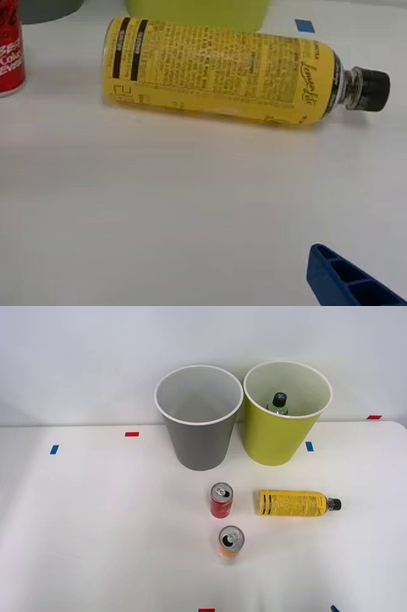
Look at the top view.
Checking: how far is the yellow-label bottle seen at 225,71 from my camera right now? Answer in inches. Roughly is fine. Roughly 13 in
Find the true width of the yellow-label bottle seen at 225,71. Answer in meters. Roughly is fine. Roughly 0.06 m
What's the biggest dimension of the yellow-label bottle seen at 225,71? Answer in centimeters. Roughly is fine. Roughly 20 cm
